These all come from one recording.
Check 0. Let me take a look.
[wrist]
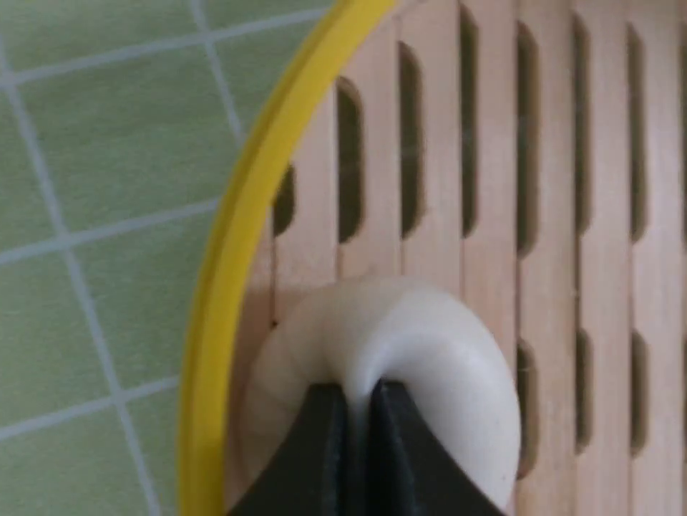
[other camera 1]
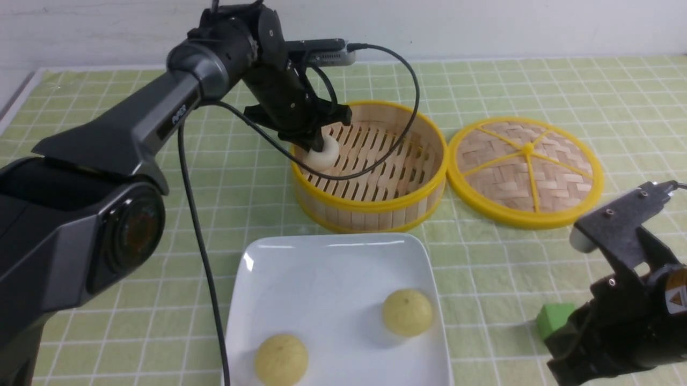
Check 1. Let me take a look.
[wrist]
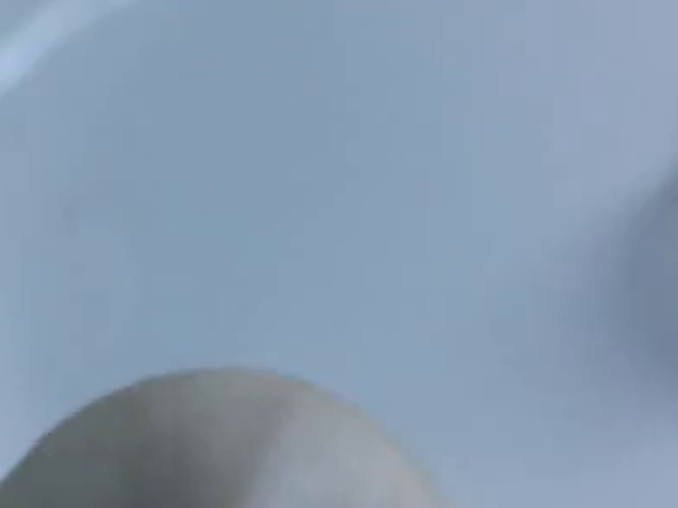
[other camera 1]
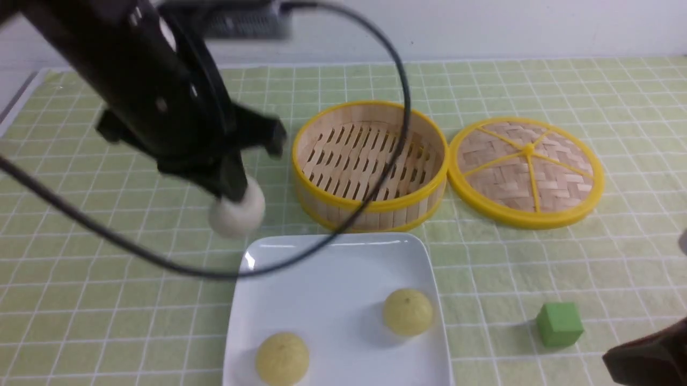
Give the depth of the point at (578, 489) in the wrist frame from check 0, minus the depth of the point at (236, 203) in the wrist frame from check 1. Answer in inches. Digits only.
-7.2

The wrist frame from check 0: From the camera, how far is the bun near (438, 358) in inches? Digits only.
4.6

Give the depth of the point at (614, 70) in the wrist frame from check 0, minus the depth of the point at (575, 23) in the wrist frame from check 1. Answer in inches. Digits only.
-7.7

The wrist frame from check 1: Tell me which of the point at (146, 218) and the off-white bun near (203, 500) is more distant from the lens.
point at (146, 218)

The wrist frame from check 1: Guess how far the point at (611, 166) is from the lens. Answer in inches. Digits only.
13.7

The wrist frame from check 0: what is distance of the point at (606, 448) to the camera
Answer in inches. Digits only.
5.9

